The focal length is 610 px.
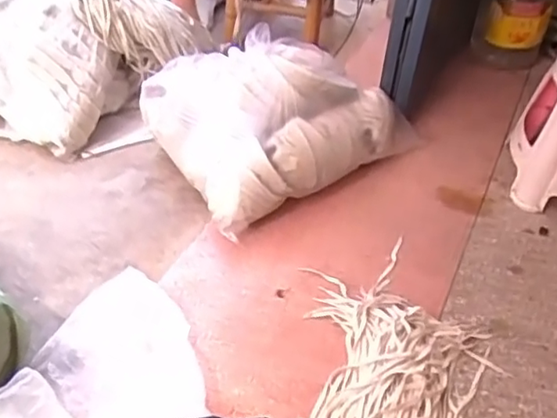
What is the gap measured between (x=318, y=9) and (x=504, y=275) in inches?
48.45

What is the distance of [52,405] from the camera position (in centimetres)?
75.3

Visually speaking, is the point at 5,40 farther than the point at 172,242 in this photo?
Yes

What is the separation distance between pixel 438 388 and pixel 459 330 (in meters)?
0.147

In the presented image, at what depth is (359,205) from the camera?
131.6 centimetres

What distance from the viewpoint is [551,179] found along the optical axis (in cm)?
131.0

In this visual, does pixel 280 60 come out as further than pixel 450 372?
Yes

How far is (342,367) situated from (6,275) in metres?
0.679

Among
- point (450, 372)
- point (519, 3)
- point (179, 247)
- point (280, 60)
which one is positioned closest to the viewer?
point (450, 372)

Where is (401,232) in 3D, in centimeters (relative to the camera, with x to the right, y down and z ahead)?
(25.7, 5.0, 127.4)

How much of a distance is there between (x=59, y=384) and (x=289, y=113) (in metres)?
0.703

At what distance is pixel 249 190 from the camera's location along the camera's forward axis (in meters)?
1.214

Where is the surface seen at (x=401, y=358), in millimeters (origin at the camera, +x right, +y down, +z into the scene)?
(201, 245, 998)

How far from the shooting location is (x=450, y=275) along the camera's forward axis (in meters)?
1.198

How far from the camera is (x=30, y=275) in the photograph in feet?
3.862

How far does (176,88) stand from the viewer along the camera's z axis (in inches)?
55.25

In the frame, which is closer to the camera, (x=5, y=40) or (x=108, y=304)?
(x=108, y=304)

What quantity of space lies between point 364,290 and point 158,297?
38.7cm

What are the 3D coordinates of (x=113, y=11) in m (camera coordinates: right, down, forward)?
(-0.409, -0.491, 1.499)

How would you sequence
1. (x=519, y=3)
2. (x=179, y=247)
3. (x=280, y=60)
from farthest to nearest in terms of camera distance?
(x=519, y=3)
(x=280, y=60)
(x=179, y=247)

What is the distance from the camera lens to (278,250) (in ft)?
3.999

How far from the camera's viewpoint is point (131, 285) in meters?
1.082

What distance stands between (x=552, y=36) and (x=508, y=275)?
1020 mm
